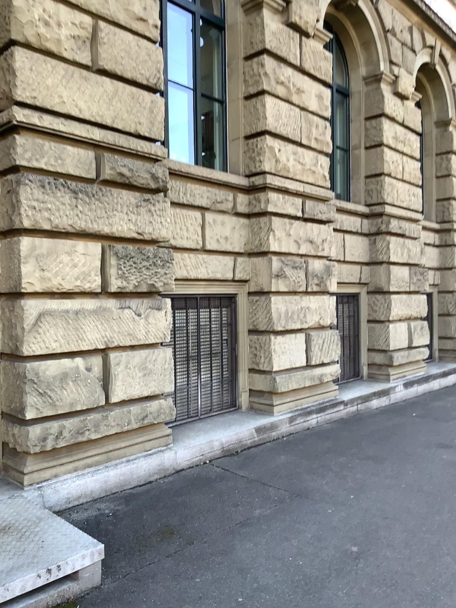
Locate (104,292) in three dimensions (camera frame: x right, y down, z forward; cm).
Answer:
(-110, -5, 451)

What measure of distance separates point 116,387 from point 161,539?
152 cm

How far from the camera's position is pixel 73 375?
14.1ft

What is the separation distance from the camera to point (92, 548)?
2.94m

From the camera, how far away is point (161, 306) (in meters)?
4.99

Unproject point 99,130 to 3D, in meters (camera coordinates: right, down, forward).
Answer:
(-1.16, -1.51, 4.57)

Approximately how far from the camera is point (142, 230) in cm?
487

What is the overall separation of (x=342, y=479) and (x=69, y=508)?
7.73 ft

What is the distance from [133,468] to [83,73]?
3566 millimetres

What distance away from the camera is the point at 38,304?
13.4 ft

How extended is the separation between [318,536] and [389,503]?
853mm

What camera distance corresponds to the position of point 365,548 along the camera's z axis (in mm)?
3363

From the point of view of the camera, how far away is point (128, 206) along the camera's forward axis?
4.76m

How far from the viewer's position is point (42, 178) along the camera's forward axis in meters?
4.16

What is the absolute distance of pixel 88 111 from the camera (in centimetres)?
449

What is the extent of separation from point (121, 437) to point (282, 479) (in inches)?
59.9

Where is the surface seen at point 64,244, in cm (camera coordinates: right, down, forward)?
(-137, -44, 424)

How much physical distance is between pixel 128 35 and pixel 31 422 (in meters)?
3.68
